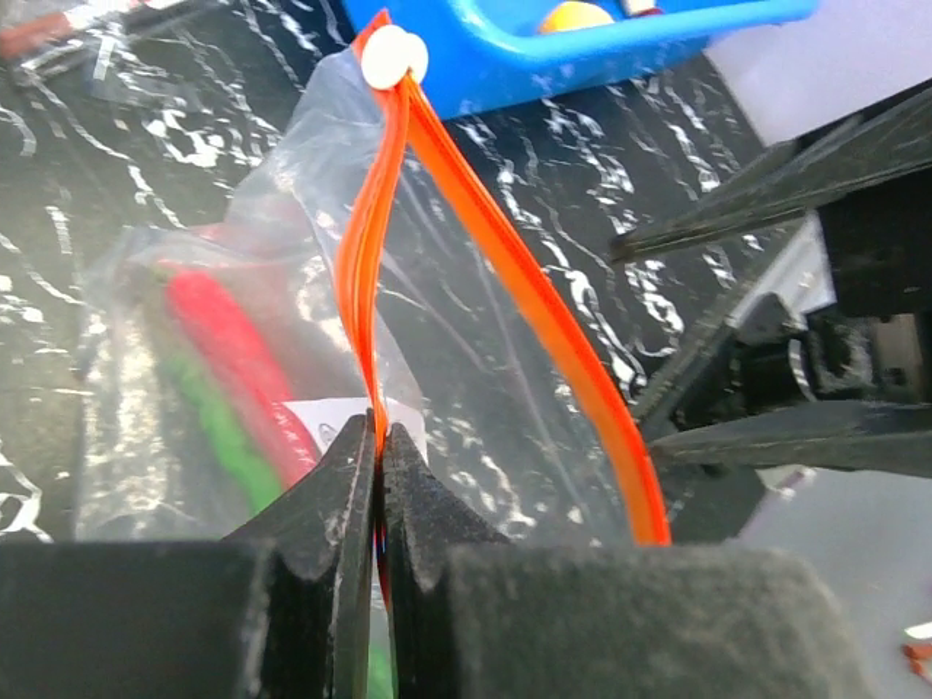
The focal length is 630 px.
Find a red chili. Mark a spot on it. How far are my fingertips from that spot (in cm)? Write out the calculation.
Where the fingertips would meet: pixel (377, 435), depth ≈ 14.9 cm
Red chili: pixel (214, 321), depth ≈ 35.3 cm
Forward = object depth - fingertip depth = 35.3 - 14.9 = 20.4 cm
Right of the fingertips ≈ -9.4 cm
Down from the fingertips ≈ -3.8 cm
Straight-line distance = √(forward² + right² + down²) = √(20.4² + (-9.4)² + (-3.8)²) = 22.8 cm
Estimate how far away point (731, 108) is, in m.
0.64
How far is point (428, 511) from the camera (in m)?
0.09
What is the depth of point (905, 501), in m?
0.62
